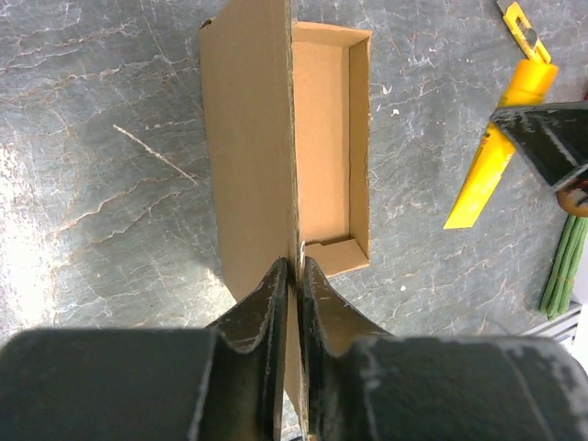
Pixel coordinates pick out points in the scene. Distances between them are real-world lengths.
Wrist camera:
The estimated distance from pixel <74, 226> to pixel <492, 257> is 20.1 in.
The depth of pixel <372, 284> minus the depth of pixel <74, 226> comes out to 6.2 in.
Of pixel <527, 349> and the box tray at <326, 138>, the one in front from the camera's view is pixel <527, 349>.
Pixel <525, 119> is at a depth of 10.7 in.
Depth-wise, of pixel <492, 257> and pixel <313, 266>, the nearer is pixel <313, 266>.
